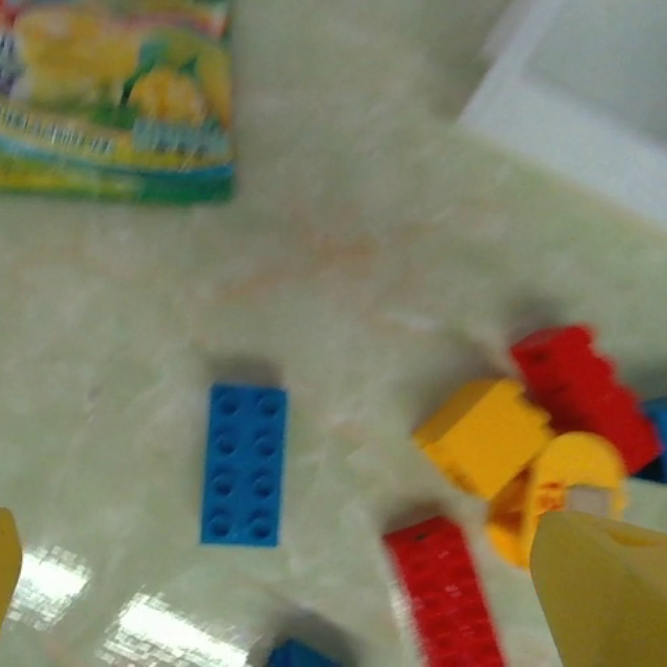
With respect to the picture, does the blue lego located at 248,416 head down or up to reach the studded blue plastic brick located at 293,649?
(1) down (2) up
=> 1
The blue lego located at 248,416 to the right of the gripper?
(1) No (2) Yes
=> 1
